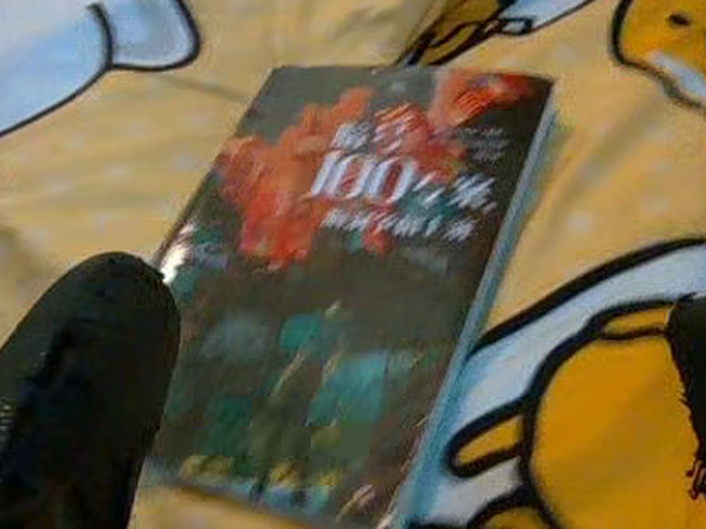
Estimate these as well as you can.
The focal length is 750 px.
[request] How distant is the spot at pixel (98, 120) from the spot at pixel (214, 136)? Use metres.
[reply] 0.059
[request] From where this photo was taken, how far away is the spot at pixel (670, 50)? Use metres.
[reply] 0.347
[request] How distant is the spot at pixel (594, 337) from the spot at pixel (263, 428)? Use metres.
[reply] 0.113
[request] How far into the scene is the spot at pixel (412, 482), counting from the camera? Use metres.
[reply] 0.221
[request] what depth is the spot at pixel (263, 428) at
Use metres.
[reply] 0.250
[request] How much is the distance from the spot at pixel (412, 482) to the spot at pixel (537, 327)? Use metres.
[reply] 0.068
